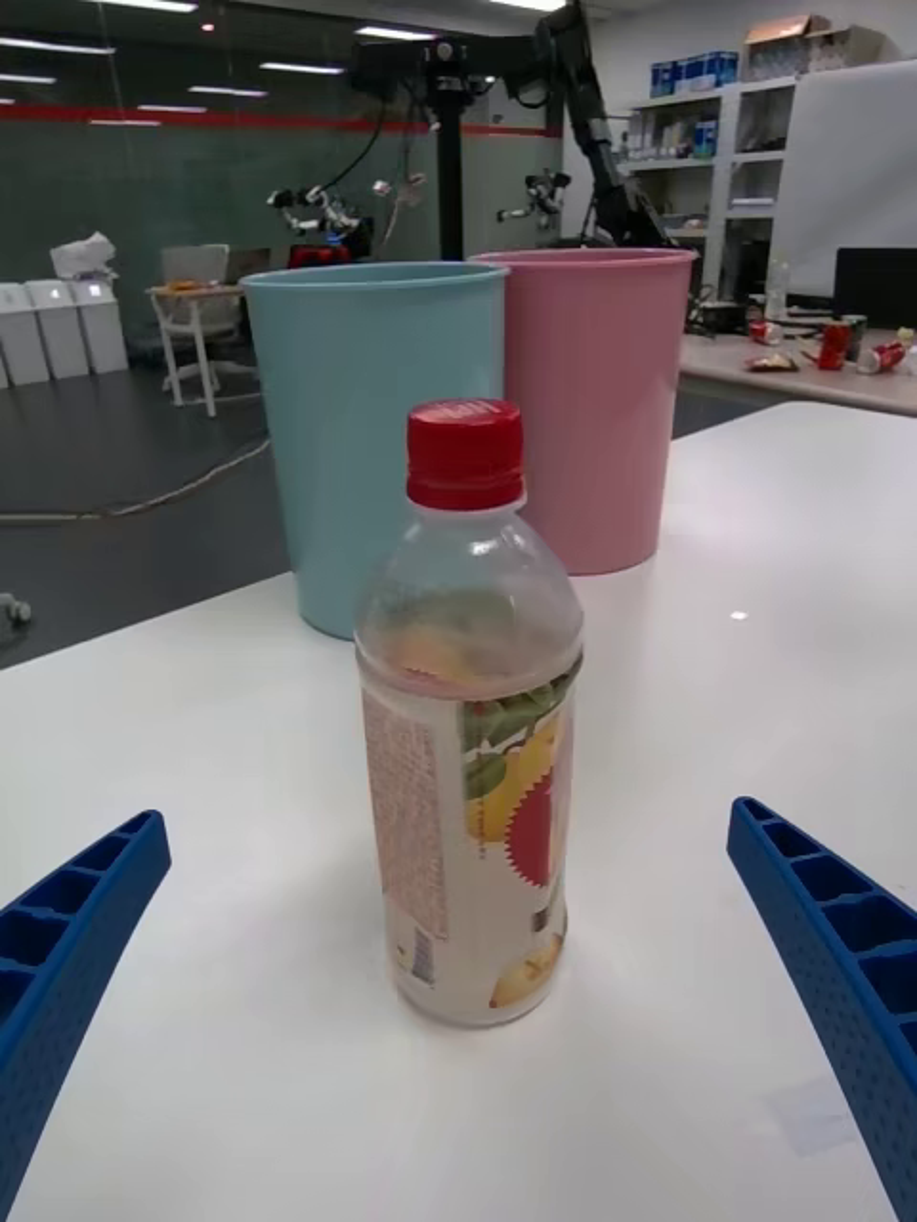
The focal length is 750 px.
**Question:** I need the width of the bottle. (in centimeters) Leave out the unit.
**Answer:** 6.2

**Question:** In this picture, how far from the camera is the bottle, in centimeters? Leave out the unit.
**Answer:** 21.0

